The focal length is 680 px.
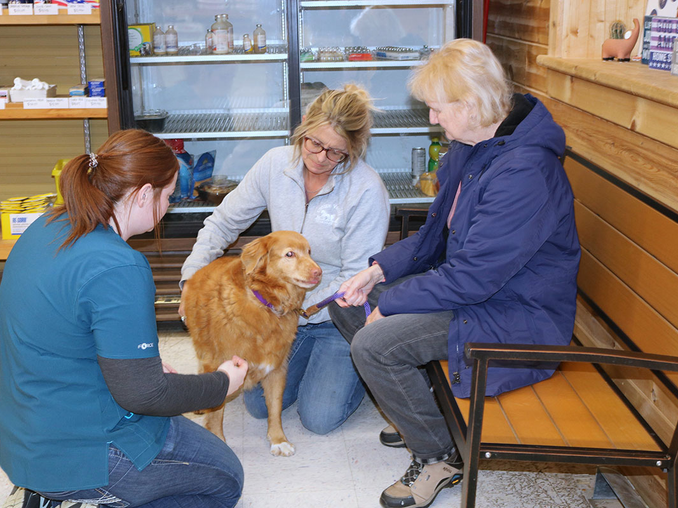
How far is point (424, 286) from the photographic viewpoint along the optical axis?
7.41 feet

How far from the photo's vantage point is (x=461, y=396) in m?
2.15

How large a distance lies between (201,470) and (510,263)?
44.9 inches

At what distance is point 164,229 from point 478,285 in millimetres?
2452

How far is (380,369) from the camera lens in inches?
93.0

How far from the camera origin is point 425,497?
2.48 metres

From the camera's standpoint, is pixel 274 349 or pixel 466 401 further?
pixel 274 349

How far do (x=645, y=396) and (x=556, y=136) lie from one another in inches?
39.5

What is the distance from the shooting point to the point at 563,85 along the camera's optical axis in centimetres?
312

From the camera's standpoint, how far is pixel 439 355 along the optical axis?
7.68 ft

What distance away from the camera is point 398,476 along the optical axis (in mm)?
2722

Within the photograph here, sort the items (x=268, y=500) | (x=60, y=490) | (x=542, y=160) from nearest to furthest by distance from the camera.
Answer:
(x=60, y=490), (x=542, y=160), (x=268, y=500)

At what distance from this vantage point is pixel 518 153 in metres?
2.17

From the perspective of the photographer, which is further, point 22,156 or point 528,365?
point 22,156

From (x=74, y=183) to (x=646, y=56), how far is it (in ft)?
7.33

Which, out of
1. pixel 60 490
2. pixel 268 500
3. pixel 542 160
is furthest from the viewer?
pixel 268 500

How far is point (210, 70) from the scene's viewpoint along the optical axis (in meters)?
4.43

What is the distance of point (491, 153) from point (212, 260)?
1.37 m

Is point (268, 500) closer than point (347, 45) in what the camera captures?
Yes

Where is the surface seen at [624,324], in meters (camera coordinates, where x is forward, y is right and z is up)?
(2.31, 0.98, -0.24)

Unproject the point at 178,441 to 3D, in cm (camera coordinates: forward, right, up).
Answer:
(204, -48, -56)

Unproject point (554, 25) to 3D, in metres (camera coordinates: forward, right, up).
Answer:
(3.11, 0.99, 1.05)

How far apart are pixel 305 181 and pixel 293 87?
3.68ft
